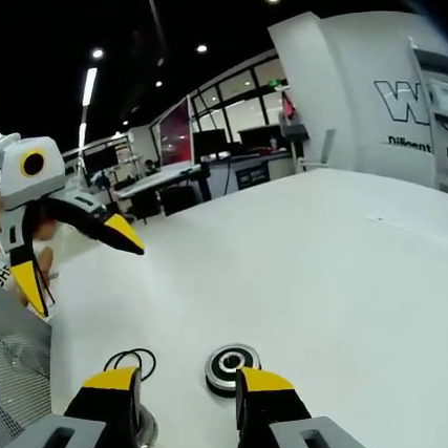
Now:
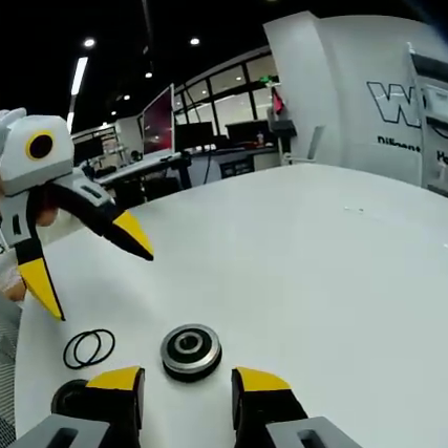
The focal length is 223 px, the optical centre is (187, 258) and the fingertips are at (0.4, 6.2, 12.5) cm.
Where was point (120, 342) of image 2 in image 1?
[160, 361]
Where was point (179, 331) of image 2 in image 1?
[223, 350]
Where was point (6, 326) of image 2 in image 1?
[28, 339]
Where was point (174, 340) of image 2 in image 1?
[218, 359]
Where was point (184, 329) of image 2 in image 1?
[227, 349]
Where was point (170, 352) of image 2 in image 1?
[214, 370]
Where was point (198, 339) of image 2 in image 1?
[241, 358]
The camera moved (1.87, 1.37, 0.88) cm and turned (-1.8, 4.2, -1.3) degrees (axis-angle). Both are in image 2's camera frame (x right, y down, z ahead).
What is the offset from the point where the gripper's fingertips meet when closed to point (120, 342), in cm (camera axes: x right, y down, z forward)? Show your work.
Same point in image 1: (160, 361)
Lens distortion: too large to triangulate
Depth: about 18.3 cm
Right of the camera: about -6.0 cm
Down from the camera: about 7.5 cm
Offset = (right, down, depth) - fingertips = (-6.0, 7.5, 18.3) - (0.4, 6.2, 12.5) = (-6.4, 1.3, 5.8) cm
Would closing now pinch that exact spot? no
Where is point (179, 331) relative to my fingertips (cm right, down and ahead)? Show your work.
Same point in image 1: (223, 350)
Lens distortion: too large to triangulate
Depth: about 16.0 cm
Right of the camera: about -0.6 cm
Down from the camera: about 5.4 cm
Offset = (right, down, depth) - fingertips = (-0.6, 5.4, 16.0) - (0.4, 6.2, 12.5) = (-1.0, -0.8, 3.5) cm
Would closing now pinch that exact spot? no
